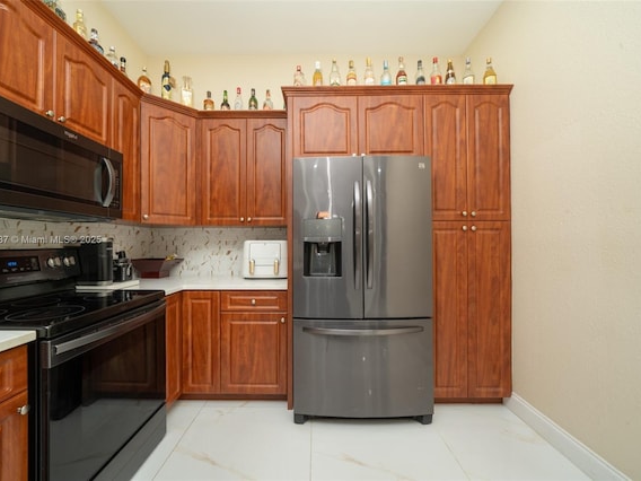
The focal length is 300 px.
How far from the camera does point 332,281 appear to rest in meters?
1.96

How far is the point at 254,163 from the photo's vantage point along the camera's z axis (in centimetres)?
254

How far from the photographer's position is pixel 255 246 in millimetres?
2507

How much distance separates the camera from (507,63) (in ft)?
7.22

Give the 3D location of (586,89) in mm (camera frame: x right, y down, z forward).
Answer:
(1356, -769, 1559)

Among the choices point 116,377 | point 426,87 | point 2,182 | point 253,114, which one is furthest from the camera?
point 253,114

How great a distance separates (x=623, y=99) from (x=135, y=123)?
282 cm

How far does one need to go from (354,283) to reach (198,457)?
4.28 ft

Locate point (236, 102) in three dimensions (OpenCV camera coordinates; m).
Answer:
(-0.76, -1.24, 2.71)

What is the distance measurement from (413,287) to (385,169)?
0.78 m

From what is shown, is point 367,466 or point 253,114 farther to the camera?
point 253,114

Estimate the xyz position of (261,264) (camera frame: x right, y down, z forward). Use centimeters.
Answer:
(-49, 20, 250)

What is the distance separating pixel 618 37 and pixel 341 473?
245cm

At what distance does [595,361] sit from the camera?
1513 mm

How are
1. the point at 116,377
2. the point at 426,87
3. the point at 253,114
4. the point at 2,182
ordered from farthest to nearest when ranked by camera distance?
the point at 253,114 > the point at 426,87 > the point at 116,377 > the point at 2,182

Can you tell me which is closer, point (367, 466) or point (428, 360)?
point (367, 466)

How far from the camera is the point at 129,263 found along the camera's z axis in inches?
81.4

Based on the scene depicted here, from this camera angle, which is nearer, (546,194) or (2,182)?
(2,182)

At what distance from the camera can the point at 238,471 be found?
5.10 ft

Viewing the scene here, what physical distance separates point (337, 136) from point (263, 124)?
74 cm

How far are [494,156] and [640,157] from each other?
0.90 m

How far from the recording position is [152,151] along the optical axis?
2260 millimetres

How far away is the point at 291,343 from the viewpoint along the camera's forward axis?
204 centimetres
